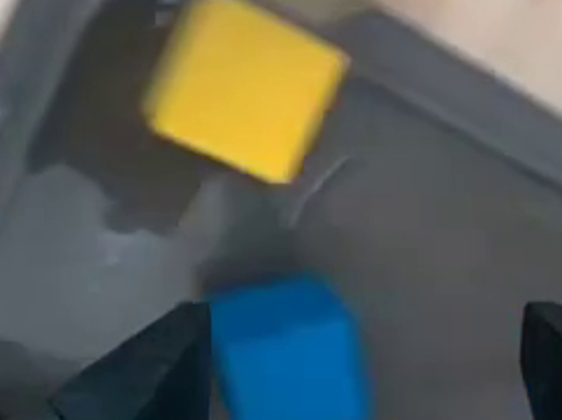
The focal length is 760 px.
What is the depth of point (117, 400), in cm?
7.4
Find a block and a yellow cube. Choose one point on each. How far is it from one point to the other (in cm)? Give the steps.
Block: at (289, 353), depth: about 16.9 cm
Yellow cube: at (247, 82), depth: about 15.1 cm
Difference across the image: about 5.8 cm
Depth difference = 16.9 - 15.1 = 1.8 cm
Total distance = sqrt(difference across the image^2 + depth difference^2) = sqrt(5.8^2 + 1.8^2) = 6.1 cm
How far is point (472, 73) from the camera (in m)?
0.20
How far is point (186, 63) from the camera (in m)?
0.15
